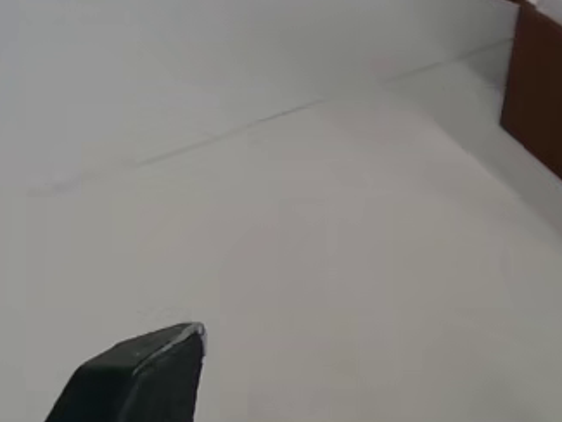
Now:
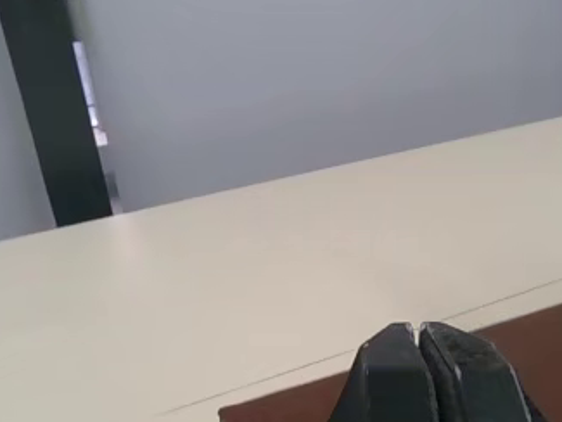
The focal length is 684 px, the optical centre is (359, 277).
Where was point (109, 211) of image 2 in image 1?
out of view
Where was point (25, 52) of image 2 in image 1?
out of view
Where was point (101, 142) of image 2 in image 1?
out of view
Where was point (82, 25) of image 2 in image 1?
out of view
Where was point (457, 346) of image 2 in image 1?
on the gripper
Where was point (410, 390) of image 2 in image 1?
on the gripper
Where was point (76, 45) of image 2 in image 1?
out of view
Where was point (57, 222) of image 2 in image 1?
out of view
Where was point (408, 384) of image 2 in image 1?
on the gripper
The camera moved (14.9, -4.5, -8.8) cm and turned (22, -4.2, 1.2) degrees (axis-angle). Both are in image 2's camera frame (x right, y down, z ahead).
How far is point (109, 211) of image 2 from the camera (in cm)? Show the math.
In image 1: out of view, so can't triangulate
Depth by eye ≈ 86.0 cm
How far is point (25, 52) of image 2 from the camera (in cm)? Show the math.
In image 1: out of view, so can't triangulate
Depth by eye ≈ 74.7 cm
